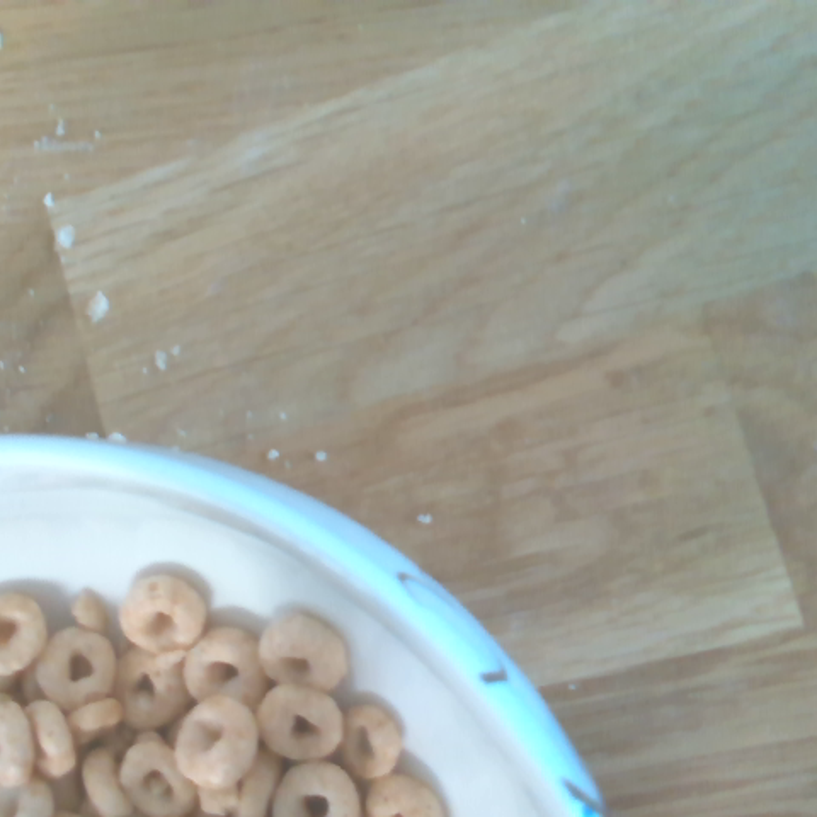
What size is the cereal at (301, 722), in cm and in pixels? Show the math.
Physical span ≈ 1.2 cm
Edge pixels: (259, 722), (341, 722)
Span in pixels = 341 - 259 = 82 px
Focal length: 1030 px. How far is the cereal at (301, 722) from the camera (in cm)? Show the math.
Depth = focal length * physical span / span in pixels = 1030 * 1.2 / 82 = 15.1 cm
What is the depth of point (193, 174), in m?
0.176
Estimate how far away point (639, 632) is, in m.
0.156
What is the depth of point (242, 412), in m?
0.172
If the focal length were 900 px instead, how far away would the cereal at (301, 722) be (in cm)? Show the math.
Depth = focal length * physical span / span in pixels = 900 * 1.2 / 82 = 13.2 cm
